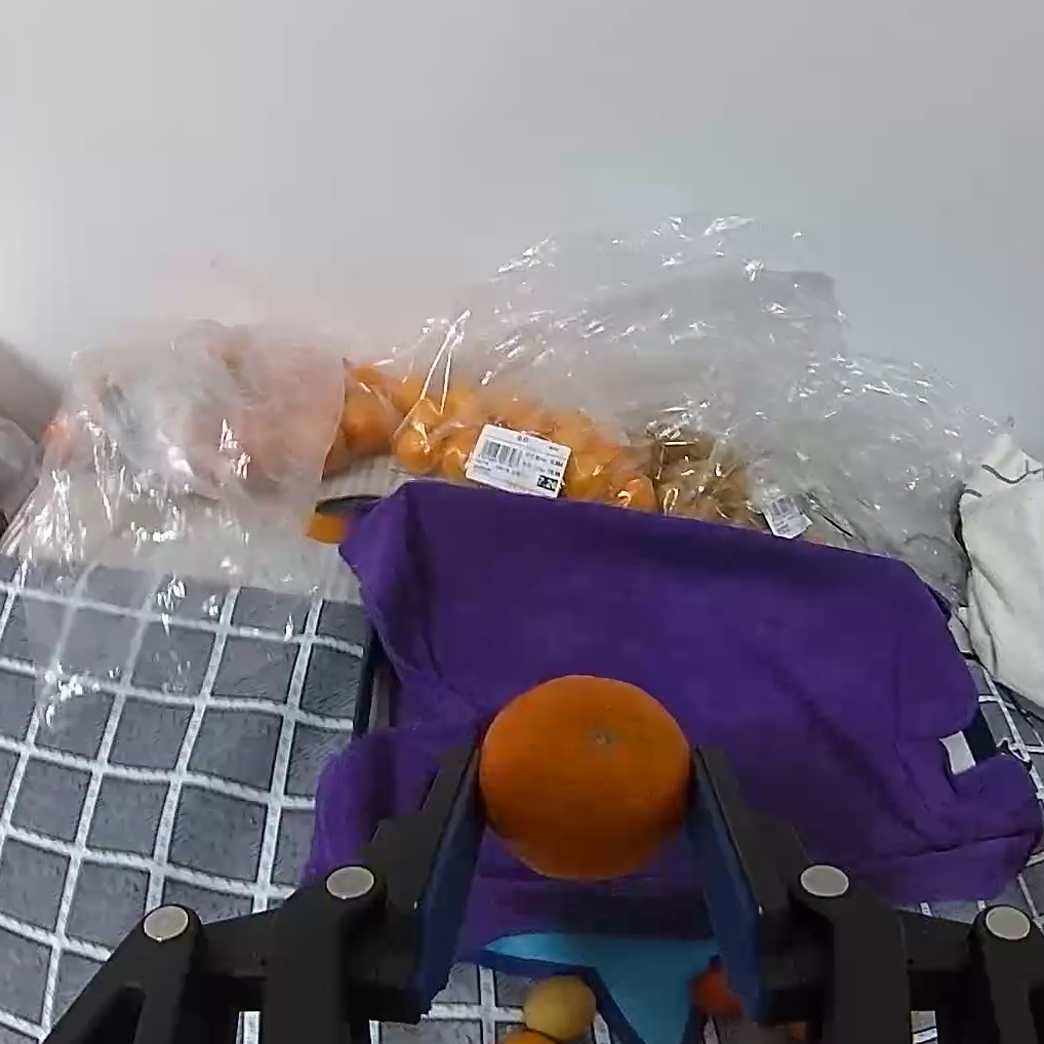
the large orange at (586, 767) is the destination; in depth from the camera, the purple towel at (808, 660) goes closer
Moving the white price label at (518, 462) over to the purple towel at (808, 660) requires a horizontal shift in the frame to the right.
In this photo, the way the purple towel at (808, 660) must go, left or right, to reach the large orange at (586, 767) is left.
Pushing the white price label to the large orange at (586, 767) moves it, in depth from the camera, closer
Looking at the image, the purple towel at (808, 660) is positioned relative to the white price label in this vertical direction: down.
